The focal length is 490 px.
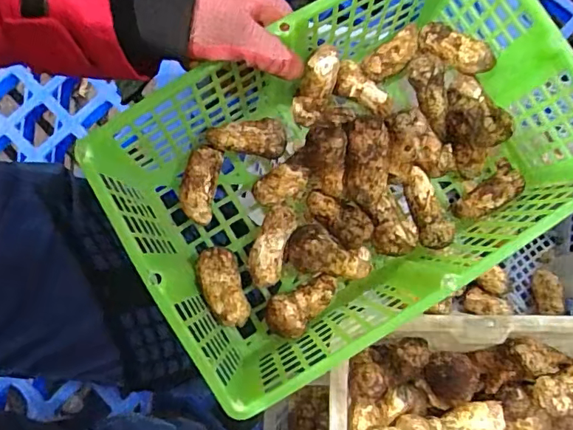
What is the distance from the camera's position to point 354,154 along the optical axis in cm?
38.3

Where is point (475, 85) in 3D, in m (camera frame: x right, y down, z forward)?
(0.162, -0.111, 0.421)

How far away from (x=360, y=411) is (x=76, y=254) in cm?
26.2

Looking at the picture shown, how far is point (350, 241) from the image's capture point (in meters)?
0.400

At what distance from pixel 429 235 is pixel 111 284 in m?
0.265

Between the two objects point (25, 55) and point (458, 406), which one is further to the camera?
point (458, 406)

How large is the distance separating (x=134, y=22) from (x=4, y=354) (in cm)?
29.3

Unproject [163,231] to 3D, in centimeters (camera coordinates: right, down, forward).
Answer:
(-10.2, 1.4, 40.7)

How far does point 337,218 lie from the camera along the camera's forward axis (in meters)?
0.403

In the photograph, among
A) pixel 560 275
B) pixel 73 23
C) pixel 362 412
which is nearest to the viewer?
pixel 73 23

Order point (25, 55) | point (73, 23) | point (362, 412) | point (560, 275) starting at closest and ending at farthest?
point (73, 23) < point (25, 55) < point (362, 412) < point (560, 275)

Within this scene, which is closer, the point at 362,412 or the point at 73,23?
the point at 73,23

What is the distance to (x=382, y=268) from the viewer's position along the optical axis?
426 millimetres

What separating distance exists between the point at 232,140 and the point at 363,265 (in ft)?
0.486

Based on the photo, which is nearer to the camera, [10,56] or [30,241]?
[10,56]

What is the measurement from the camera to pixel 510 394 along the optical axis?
430mm

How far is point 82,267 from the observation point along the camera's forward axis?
40.2 cm

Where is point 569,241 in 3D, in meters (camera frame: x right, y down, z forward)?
(0.399, 0.038, 0.693)

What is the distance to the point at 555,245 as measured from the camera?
706 mm

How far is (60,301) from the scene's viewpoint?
40.1 centimetres

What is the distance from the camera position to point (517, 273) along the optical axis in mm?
699

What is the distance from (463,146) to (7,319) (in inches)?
15.91

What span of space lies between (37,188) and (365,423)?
1.120ft
